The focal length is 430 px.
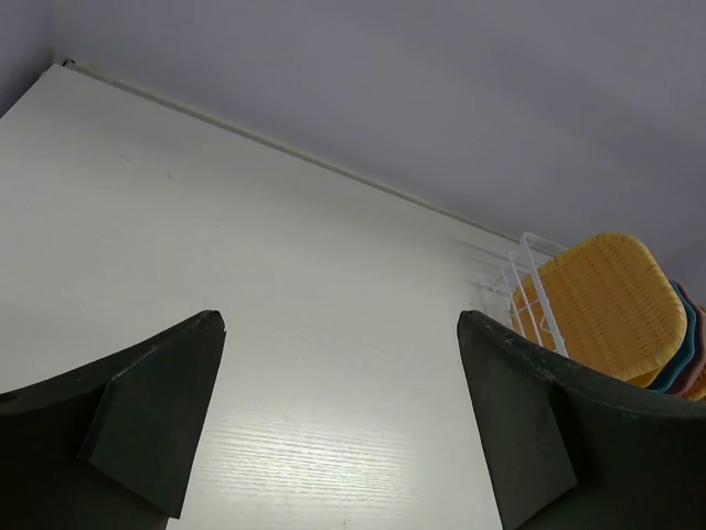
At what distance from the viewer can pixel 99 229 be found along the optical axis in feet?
1.455

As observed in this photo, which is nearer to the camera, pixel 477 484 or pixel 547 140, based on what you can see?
pixel 477 484

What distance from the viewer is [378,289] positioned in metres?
0.584

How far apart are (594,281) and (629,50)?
1.105 ft

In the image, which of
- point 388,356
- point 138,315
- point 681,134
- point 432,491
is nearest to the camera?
point 138,315

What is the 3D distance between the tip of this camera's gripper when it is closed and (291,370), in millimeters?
315

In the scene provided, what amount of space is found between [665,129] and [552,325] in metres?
0.427

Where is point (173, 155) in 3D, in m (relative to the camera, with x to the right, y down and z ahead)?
(-0.238, -0.151, 0.560)

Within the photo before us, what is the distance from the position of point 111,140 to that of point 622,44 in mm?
700

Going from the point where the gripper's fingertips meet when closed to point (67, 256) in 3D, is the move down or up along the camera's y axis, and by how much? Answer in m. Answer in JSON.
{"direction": "up", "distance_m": 0.030}

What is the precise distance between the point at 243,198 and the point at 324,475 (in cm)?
35.5

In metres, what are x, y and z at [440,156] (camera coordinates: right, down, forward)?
(0.144, -0.196, 0.736)

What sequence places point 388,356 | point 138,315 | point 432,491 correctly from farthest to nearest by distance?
point 388,356 > point 432,491 > point 138,315

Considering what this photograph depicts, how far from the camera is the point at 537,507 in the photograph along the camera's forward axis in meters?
0.088

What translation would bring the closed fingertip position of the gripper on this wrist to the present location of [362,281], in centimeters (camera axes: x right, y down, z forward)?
(1.4, -0.3, 43.0)

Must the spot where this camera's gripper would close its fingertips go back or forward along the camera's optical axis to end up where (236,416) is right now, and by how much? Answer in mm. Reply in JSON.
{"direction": "forward", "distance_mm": 241}

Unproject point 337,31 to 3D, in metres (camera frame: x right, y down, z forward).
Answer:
(-0.026, -0.327, 0.586)

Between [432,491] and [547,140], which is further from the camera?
[547,140]

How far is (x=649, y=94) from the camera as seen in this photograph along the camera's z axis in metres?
0.656

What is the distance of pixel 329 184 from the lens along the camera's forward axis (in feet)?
2.228

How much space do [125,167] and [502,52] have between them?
52.8cm

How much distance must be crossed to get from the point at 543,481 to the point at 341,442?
36.5cm

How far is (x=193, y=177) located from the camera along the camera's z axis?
552 millimetres

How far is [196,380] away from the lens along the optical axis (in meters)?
0.126

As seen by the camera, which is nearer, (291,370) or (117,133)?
(291,370)

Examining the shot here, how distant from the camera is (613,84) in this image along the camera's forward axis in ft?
2.118

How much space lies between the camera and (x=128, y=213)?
0.472 m
